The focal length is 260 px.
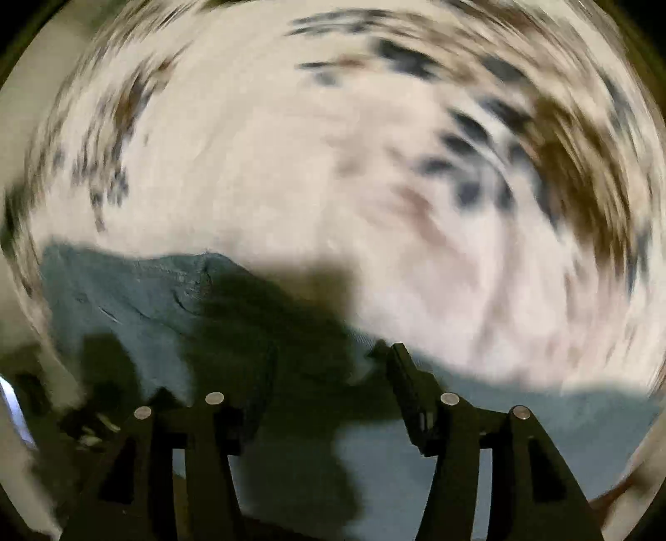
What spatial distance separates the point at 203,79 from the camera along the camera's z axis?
17.6 cm

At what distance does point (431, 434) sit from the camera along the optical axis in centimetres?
6.9

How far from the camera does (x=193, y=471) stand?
4.6 cm

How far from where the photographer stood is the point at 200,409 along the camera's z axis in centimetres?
7.1

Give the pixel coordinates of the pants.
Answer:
[125, 291]

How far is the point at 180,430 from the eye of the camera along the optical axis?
0.061 meters

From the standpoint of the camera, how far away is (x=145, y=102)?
18.3 centimetres

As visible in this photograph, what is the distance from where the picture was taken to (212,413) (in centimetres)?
7.0

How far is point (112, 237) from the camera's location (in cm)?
18.6

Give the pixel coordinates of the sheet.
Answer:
(291, 167)
